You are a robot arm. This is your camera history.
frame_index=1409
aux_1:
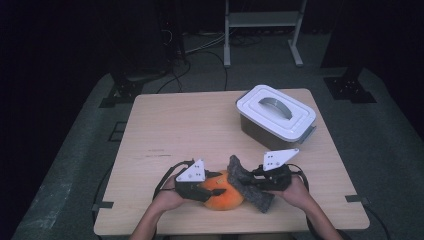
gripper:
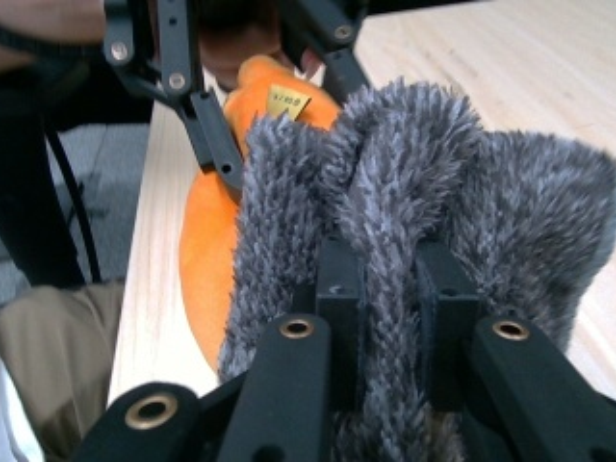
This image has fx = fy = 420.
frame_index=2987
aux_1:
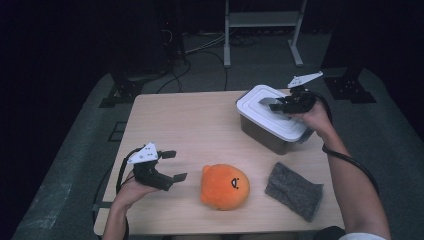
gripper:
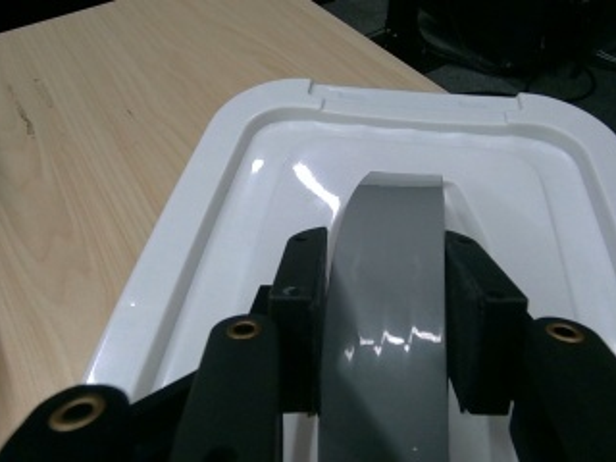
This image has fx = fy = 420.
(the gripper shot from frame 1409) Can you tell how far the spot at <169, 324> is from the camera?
22.1 centimetres

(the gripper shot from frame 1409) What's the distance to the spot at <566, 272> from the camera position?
8.8 centimetres

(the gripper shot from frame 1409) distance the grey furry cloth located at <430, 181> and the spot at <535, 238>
2.6 centimetres

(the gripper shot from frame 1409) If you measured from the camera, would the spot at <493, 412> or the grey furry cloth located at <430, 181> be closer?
the spot at <493, 412>

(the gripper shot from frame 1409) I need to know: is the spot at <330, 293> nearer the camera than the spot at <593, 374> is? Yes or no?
yes

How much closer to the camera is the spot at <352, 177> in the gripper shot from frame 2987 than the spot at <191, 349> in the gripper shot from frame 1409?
4.3 centimetres

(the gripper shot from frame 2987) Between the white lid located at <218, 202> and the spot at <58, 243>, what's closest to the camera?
the white lid located at <218, 202>

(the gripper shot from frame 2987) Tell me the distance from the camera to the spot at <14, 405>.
24.7 centimetres

